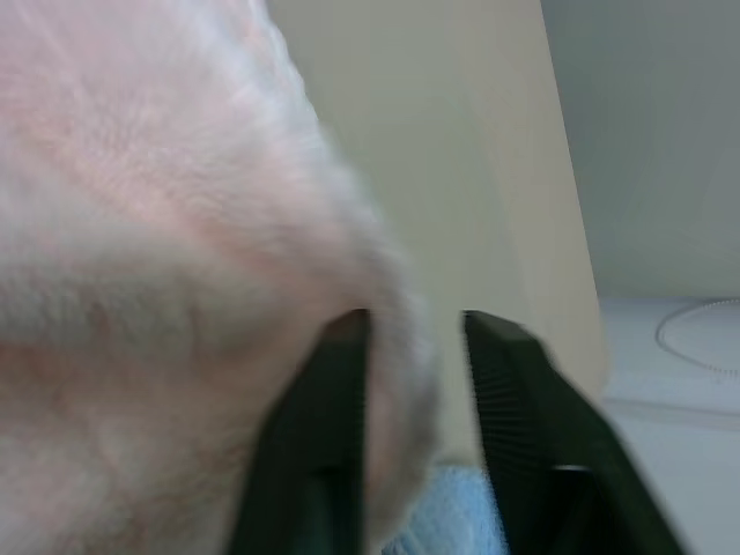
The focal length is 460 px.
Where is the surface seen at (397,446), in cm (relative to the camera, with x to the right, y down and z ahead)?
(0.7, 3.6, 9.8)

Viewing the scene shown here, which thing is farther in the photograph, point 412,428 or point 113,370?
point 412,428

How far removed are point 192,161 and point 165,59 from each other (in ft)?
0.059

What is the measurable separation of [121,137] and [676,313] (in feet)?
3.012

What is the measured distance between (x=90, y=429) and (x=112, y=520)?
0.014 metres

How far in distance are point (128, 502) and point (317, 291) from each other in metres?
0.049

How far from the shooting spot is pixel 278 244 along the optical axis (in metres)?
0.092

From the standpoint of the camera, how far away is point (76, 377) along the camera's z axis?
0.067 metres

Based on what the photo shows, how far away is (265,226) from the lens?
91 millimetres

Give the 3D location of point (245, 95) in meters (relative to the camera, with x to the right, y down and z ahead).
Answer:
(-0.023, -0.036, 0.089)

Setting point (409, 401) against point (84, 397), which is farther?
point (409, 401)

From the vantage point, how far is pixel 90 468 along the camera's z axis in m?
0.067

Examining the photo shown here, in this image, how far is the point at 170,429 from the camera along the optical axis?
0.243 ft

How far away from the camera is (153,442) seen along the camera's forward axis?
0.073 metres

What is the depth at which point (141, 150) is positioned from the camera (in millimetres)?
78

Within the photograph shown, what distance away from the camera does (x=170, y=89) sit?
0.081 m

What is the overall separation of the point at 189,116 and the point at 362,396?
0.193 feet

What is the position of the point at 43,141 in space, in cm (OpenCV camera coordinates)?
(-4.9, -2.1, 6.9)

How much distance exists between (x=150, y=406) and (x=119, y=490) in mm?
13

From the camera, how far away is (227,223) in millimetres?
86
